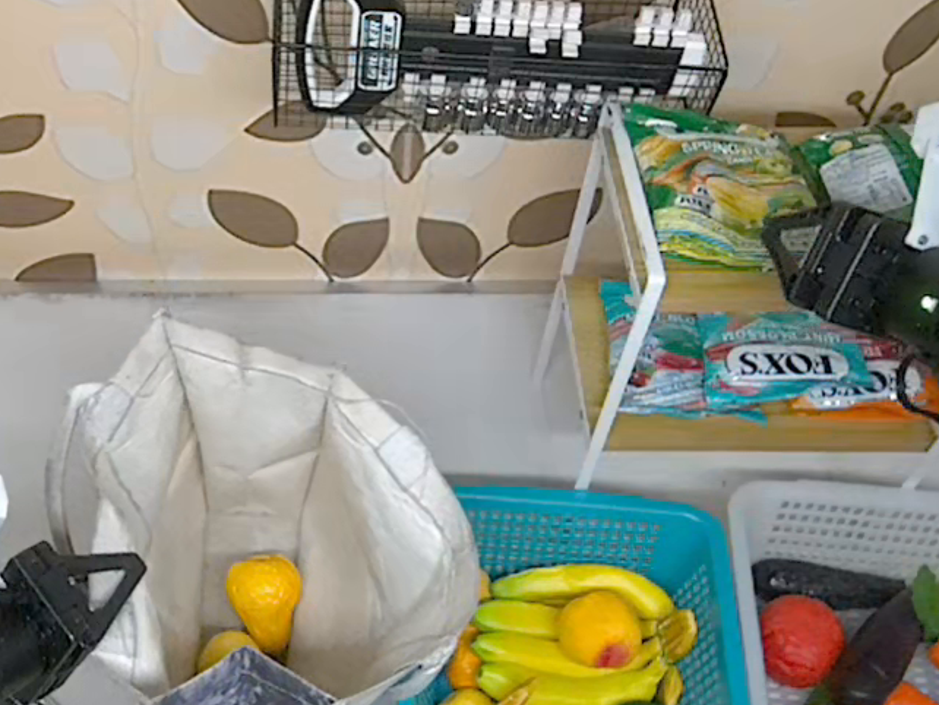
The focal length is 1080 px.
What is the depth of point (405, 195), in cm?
116.4
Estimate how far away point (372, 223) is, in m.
1.19
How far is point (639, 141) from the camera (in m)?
0.83
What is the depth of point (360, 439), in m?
0.81
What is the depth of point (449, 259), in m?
1.24
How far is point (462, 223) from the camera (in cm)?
120.2
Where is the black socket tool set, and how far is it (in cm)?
(502, 68), 84.8 cm
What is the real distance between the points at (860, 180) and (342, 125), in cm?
52.1
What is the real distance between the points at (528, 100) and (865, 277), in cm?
35.3
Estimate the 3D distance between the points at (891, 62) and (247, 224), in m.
0.67
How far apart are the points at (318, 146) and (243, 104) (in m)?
0.24
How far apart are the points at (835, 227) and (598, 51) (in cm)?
28.5
